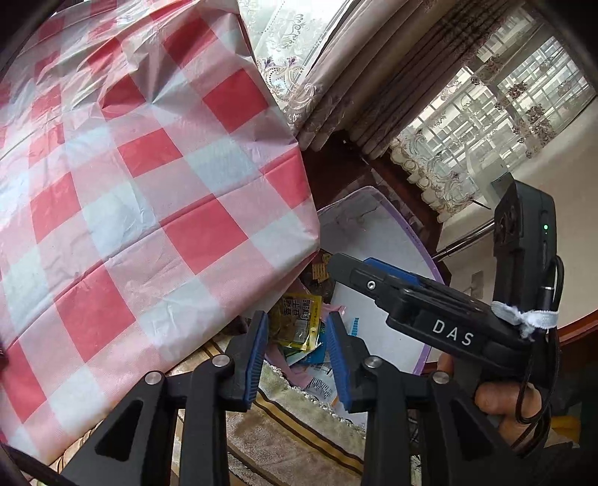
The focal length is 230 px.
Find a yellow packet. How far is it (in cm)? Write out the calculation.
Pixel: (295, 313)
Endpoints: (291, 347), (296, 293)
Apparent span = √((296 − 291)² + (347 − 293)²) = 54 px
Real span ≈ 7.1 cm
Depth = focal length × real span ÷ apparent span = 230 × 7.1 ÷ 54 = 30.2 cm
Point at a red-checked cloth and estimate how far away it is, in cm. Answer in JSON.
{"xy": [156, 205], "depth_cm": 16.4}
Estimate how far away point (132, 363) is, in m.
0.115
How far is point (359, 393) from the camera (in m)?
0.065
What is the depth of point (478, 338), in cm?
7.5
